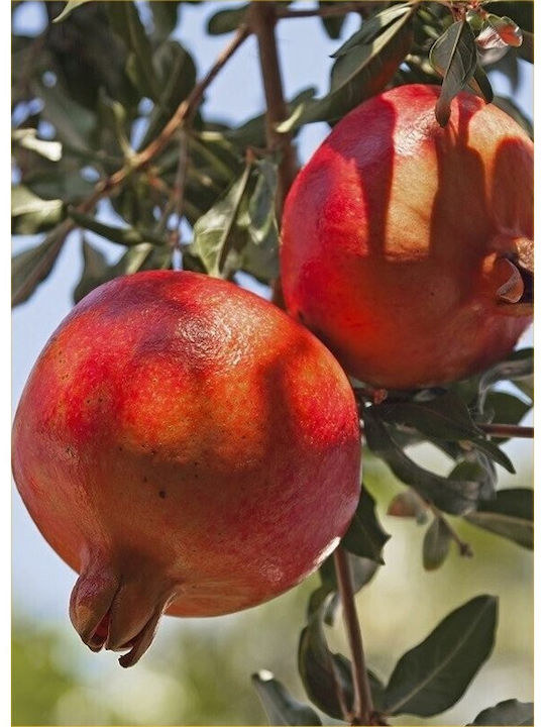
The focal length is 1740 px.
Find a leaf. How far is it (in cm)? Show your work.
Location: (324, 669)
Opposite edges: (309, 619), (339, 718)
Size in the image = √((339 − 309)² + (718 − 619)²) = 103 px
Real size ≈ 3.5 cm
Depth = focal length × real size / size in the image = 1740 × 3.5 / 103 = 59.1 cm
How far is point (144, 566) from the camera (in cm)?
43.3
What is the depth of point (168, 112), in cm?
65.8
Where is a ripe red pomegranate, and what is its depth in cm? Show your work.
Location: (183, 452)
Opposite edges: (134, 661), (222, 283)
Size in the image = √((222 − 134)² + (661 − 283)²) = 388 px
Real size ≈ 9.7 cm
Depth = focal length × real size / size in the image = 1740 × 9.7 / 388 = 43.5 cm
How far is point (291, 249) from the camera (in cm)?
49.3
